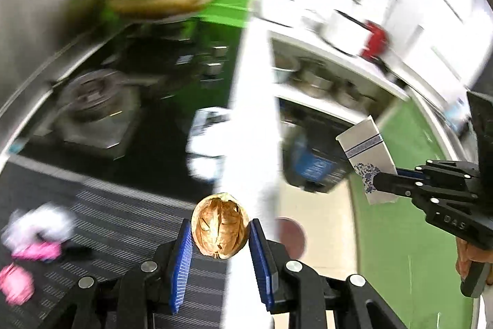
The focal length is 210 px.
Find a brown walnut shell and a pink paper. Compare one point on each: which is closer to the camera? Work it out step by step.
Brown walnut shell: at (219, 220), depth ≈ 11.6 cm
Pink paper: at (48, 248), depth ≈ 18.0 cm
Depths: 11.6 < 18.0
Closer to the camera: brown walnut shell
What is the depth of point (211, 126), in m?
0.349
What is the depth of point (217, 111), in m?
0.372
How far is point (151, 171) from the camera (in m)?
0.288
